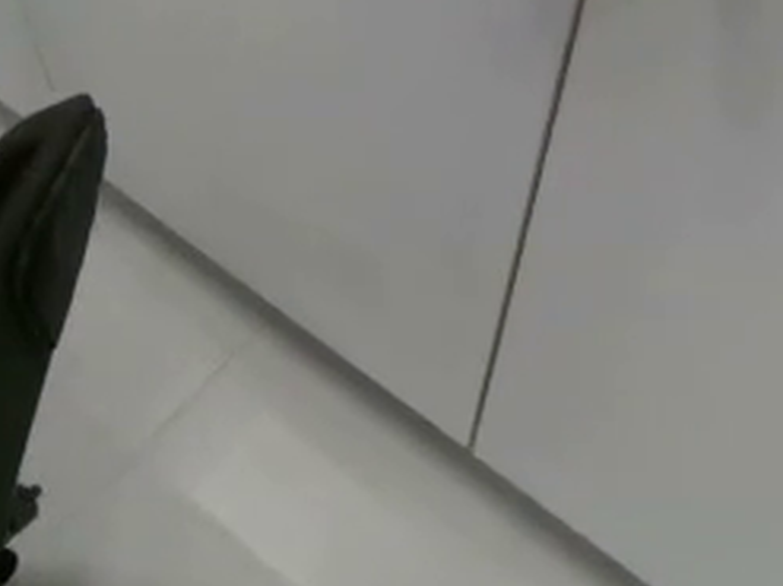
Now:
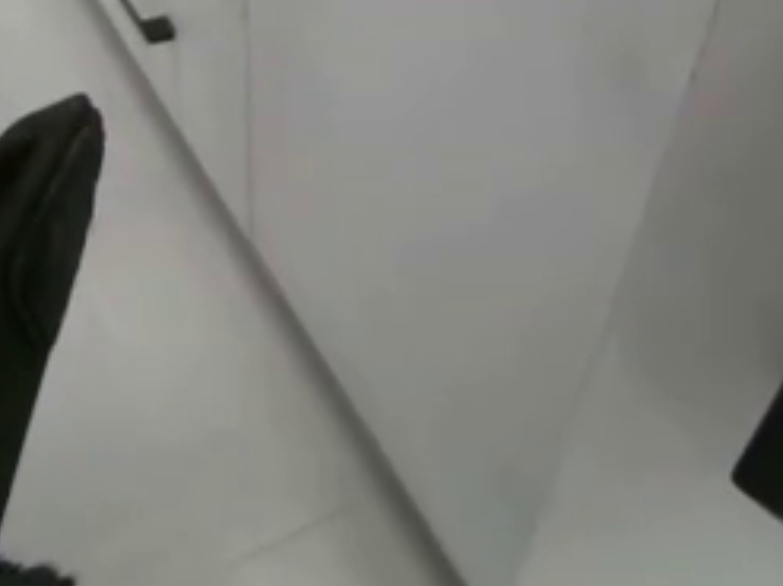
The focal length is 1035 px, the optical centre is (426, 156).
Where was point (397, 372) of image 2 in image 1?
[253, 216]
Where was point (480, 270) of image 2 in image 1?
[303, 111]
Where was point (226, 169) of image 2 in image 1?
[24, 93]
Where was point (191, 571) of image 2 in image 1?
[124, 445]
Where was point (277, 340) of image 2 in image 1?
[123, 230]
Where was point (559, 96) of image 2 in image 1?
out of view
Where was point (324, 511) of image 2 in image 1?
[220, 356]
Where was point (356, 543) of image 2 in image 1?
[257, 371]
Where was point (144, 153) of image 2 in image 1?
out of view
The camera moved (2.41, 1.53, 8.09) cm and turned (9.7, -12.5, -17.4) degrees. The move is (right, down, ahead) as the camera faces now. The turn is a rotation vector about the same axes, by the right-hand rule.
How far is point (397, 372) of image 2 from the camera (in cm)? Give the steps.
Same point in image 1: (253, 216)
Lens distortion: small
Without the rotation = (253, 216) rotated by (-9.7, 12.5, 17.4) degrees = (439, 370)
Parallax in x = 439 − 397 = 42 px
Pixels from centre = 439 − 426 = 13 px
Depth = (focal length × move right − pixels from centre × move ahead) ÷ parallax = (1035 × 2.41 − 13 × 8.09) ÷ 42 = (2494.35 − 105.17) ÷ 42 = 2389.18 ÷ 42 = 56.9 cm
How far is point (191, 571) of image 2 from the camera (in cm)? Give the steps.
Same point in image 1: (124, 445)
Lens distortion: small
Without the rotation = (124, 445) rotated by (-9.7, 12.5, 17.4) degrees = (247, 550)
Parallax in x = 247 − 191 = 56 px
Pixels from centre = 247 − 426 = -179 px
Depth = (focal length × move right − pixels from centre × move ahead) ÷ parallax = (1035 × 2.41 − (-179) × 8.09) ÷ 56 = (2494.35 − (-1448.11)) ÷ 56 = 3942.46 ÷ 56 = 70.4 cm
